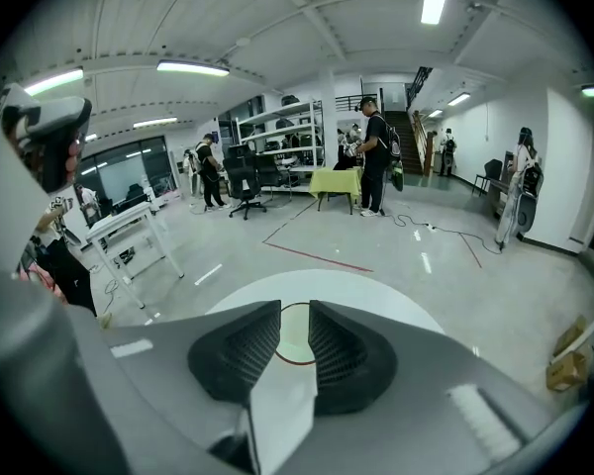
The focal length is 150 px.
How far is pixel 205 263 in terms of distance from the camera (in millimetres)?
1545

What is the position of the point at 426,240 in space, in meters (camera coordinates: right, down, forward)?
(1.510, 0.058, 1.433)

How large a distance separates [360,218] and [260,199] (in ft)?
7.412

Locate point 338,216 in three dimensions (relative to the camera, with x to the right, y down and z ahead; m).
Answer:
(0.621, -0.320, 2.199)

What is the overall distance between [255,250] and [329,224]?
1.037 meters

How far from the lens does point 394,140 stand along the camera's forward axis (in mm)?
1465

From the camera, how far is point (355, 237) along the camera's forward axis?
1.677 metres

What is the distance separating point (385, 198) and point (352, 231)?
5.126 feet

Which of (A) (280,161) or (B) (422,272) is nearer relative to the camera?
(B) (422,272)

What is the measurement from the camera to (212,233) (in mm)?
2169

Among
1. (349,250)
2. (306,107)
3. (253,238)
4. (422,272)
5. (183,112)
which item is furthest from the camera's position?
(183,112)

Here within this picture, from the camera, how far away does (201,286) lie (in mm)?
1257

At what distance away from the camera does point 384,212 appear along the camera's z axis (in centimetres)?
216.5

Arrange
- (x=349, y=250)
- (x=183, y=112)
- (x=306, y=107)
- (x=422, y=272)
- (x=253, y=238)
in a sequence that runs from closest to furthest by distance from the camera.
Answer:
(x=422, y=272)
(x=349, y=250)
(x=253, y=238)
(x=306, y=107)
(x=183, y=112)

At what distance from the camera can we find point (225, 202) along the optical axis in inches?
134.08

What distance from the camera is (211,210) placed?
3.144m

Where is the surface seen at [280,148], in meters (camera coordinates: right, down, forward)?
(-0.390, -2.088, 3.188)

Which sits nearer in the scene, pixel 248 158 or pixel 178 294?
pixel 178 294

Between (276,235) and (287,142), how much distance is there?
2.470 m

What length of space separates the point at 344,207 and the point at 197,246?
236.5 cm

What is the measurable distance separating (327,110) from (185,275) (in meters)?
3.639

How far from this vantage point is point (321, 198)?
243.0 cm

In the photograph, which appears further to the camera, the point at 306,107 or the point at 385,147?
the point at 306,107
